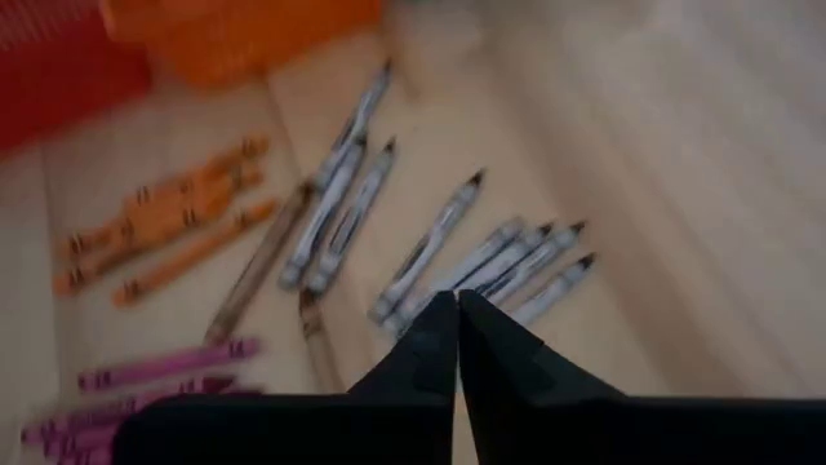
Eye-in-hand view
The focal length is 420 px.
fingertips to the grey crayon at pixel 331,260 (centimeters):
11.0
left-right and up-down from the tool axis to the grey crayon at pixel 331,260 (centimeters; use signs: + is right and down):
[-5.3, 2.9]
